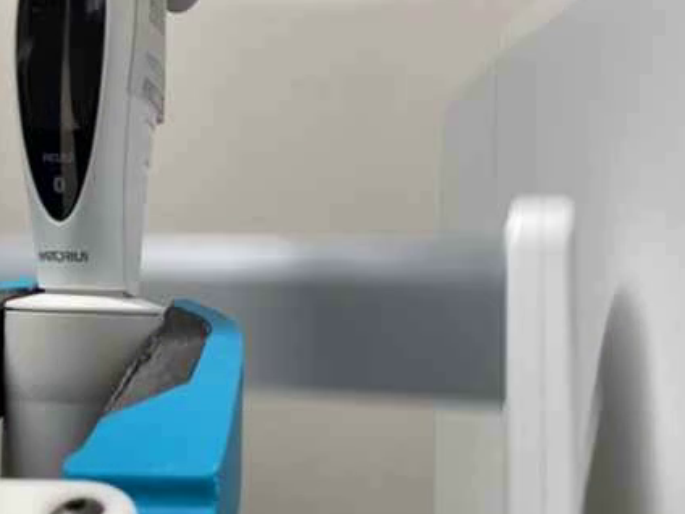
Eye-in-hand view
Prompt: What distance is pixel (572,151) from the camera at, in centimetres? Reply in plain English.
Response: Measured from the camera, pixel (572,151) is 27.8 cm away.

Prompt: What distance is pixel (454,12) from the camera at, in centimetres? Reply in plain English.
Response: Pixel (454,12) appears at a camera distance of 87.9 cm.

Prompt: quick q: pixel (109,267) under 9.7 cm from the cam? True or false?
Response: false

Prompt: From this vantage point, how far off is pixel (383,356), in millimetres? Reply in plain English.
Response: The camera is separated from pixel (383,356) by 226 mm.

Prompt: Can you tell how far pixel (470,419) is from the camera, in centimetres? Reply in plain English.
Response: Relative to the camera, pixel (470,419) sits at a depth of 40.6 cm.

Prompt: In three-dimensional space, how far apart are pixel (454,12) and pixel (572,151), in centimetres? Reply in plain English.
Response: The real-world distance between pixel (454,12) and pixel (572,151) is approximately 65.8 cm.

